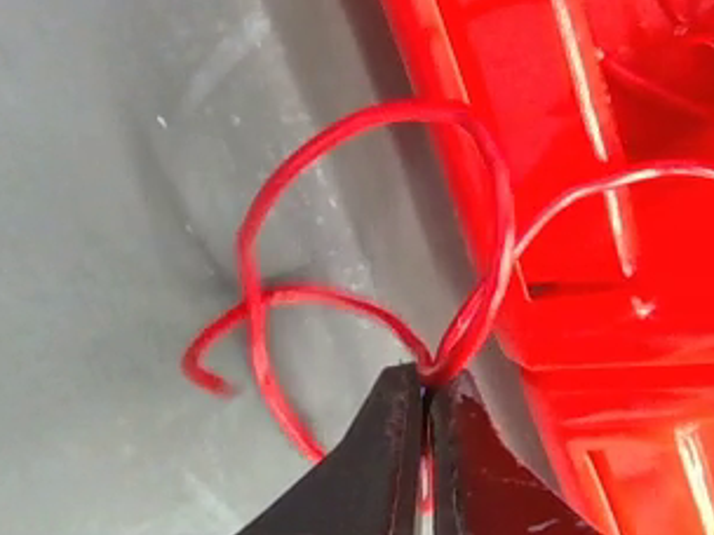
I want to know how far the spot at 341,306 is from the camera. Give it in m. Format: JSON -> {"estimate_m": 0.175}
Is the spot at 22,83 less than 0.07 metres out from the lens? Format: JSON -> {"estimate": false}
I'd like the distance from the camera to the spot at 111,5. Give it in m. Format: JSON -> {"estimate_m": 0.148}
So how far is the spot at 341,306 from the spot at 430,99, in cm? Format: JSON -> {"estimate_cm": 5.0}
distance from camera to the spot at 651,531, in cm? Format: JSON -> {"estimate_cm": 17.0}
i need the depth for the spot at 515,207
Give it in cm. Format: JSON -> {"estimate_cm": 14.4}
